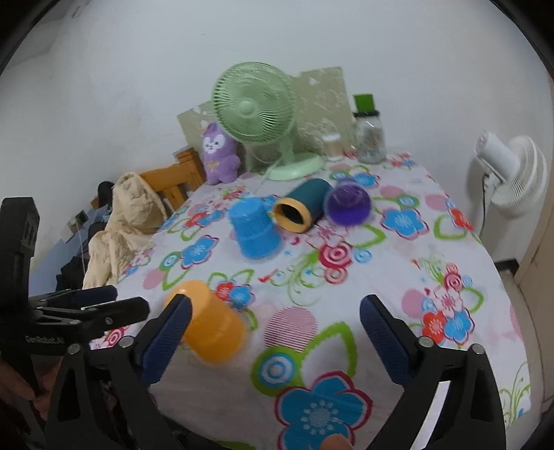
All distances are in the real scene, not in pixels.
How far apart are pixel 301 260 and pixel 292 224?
0.086m

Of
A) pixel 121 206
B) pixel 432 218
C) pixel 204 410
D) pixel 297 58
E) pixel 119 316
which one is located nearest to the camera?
pixel 119 316

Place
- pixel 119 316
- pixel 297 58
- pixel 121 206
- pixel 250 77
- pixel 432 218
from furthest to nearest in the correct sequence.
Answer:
pixel 121 206
pixel 297 58
pixel 250 77
pixel 432 218
pixel 119 316

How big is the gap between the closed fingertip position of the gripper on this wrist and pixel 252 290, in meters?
0.156

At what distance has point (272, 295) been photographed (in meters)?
0.263

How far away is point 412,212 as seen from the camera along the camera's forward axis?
1.001 ft

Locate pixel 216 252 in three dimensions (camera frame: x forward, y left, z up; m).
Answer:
(0.373, 0.106, -0.027)

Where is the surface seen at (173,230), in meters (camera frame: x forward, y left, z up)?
(0.507, 0.264, 0.017)

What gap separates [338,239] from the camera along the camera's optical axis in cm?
30.9

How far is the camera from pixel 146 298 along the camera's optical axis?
0.320m

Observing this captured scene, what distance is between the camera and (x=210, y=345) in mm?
180

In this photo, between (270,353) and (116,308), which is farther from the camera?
(270,353)

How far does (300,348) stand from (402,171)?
1.482 feet

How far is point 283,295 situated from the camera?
25.7 centimetres

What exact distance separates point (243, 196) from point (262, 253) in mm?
275

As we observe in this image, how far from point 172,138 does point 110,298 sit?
2.425 ft

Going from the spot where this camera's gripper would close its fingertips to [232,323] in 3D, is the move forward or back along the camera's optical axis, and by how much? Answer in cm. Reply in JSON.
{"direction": "forward", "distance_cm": 6.9}

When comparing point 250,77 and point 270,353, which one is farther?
point 250,77

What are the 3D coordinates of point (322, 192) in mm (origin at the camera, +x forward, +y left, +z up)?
(353, -81, 76)

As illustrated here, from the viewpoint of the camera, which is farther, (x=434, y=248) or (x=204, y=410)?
(x=434, y=248)

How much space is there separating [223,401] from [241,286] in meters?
0.160

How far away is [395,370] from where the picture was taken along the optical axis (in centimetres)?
6.4

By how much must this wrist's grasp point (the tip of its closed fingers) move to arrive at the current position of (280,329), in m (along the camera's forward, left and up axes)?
(0.091, -0.004, -0.066)

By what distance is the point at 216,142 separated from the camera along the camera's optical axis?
621 mm

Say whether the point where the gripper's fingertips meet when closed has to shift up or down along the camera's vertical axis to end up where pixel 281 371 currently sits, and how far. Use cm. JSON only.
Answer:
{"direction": "down", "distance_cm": 9.6}

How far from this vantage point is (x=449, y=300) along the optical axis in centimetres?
17.1

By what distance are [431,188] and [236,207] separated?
38.5cm
